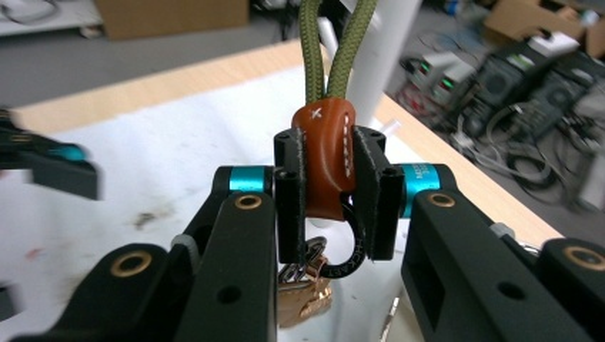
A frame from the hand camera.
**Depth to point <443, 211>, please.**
about 6.9 cm

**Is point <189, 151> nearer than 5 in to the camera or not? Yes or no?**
no

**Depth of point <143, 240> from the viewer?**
about 25.2 cm

